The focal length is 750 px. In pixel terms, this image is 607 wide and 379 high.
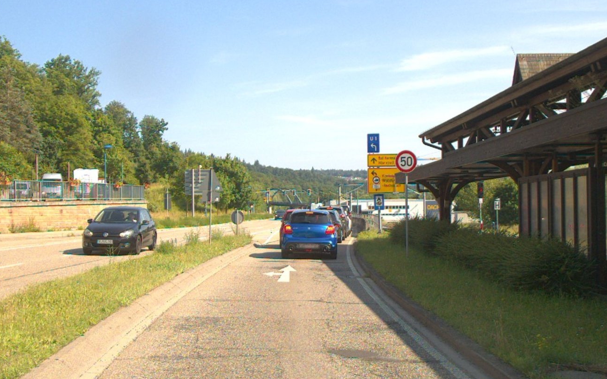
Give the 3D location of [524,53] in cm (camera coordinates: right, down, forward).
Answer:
(742, -437, 2576)

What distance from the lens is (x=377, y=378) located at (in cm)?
654

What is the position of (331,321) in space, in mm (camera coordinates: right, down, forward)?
(369, 1657, 9872)

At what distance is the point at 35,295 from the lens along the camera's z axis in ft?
32.4

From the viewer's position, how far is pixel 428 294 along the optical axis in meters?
11.5

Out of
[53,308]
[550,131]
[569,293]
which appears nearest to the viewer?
[53,308]

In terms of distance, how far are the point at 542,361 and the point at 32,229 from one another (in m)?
33.5

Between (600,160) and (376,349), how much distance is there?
10041 millimetres

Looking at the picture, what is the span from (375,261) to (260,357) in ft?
36.9

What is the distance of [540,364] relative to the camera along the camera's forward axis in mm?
6480

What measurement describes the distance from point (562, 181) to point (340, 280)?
4835mm

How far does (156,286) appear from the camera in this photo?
40.5 feet

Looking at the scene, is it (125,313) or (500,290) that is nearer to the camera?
(125,313)

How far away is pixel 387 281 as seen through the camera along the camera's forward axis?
1442cm

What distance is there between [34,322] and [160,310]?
3.21 m

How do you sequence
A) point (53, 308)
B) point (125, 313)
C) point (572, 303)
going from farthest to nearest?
point (572, 303) > point (125, 313) > point (53, 308)

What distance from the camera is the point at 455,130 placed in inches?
1200

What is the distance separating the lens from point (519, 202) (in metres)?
17.3

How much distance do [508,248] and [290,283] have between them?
415cm

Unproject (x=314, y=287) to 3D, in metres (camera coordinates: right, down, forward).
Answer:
(0.20, 1.76, 14.06)

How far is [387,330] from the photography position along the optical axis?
9310 mm

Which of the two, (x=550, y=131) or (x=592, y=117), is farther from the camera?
(x=550, y=131)

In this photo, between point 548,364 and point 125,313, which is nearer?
point 548,364
